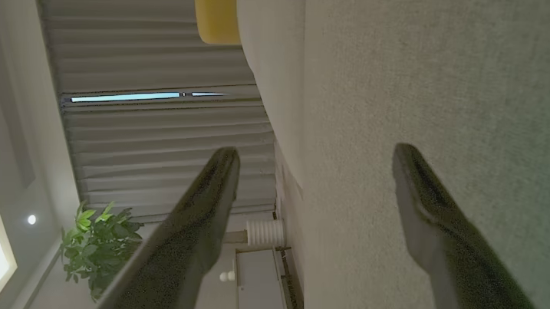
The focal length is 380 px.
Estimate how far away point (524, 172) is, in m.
0.116
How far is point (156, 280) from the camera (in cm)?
6.7
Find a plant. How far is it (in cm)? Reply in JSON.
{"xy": [99, 244], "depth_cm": 316.6}
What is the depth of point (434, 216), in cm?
7.8
